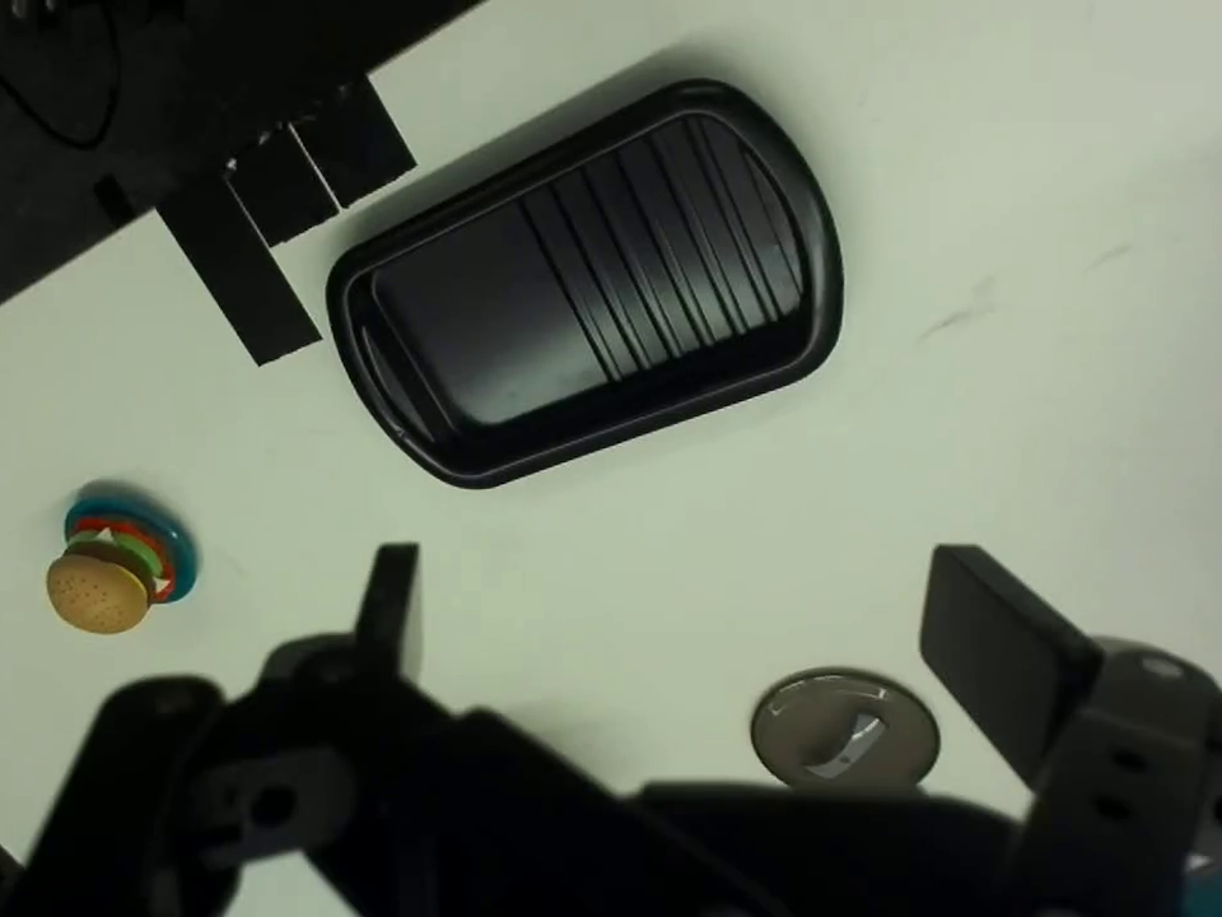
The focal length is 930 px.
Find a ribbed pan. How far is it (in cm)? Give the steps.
Position in the image: (583, 287)
Edge pixels: (369, 414), (821, 188)
Span in the image = sqrt((821 - 369)^2 + (414 - 188)^2) = 505 px
Actual span ≈ 25.9 cm
Depth = focal length * actual span / span in the image = 930 * 25.9 / 505 = 47.7 cm
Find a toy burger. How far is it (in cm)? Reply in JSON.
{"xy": [99, 594], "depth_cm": 63.2}
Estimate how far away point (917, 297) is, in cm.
45.1
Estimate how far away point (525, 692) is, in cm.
65.5
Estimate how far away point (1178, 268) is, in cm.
41.7
